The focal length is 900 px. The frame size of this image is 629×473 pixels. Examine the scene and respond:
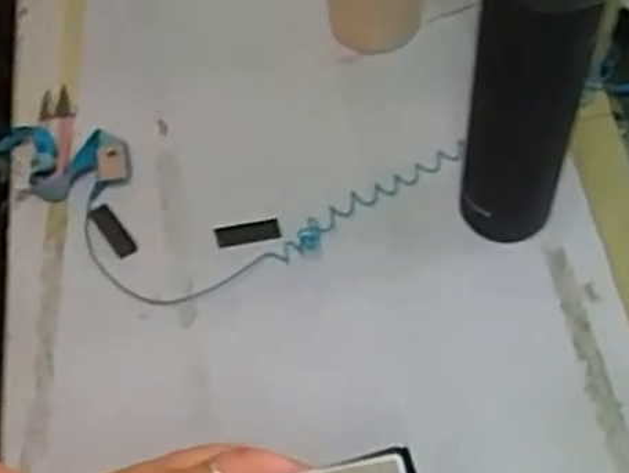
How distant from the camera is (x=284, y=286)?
0.607 m

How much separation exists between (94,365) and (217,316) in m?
0.083

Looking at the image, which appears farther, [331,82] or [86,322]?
[331,82]

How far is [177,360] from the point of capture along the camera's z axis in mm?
587

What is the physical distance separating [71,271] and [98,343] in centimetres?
5.8

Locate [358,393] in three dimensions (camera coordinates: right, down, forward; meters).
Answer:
(0.029, 0.102, 0.577)

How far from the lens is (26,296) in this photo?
61.1 cm

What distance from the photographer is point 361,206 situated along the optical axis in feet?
2.052

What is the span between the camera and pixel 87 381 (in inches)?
22.68

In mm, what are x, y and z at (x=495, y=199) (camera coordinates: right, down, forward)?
(117, -24, 578)

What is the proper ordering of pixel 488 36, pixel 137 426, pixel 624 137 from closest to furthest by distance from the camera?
pixel 488 36
pixel 137 426
pixel 624 137

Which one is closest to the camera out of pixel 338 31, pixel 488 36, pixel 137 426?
pixel 488 36

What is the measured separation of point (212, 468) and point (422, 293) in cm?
23.1

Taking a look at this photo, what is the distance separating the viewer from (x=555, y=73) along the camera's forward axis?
500 mm

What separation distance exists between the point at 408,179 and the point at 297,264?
4.04 inches

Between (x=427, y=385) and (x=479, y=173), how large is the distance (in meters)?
0.139

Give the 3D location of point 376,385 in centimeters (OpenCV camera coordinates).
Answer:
(4.0, 9.7, 57.9)

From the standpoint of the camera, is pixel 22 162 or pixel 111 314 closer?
pixel 111 314

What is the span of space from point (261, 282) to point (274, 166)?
9.2 centimetres

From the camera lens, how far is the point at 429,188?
639mm

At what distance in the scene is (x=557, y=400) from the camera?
546 mm

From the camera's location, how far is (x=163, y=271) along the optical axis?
2.021ft
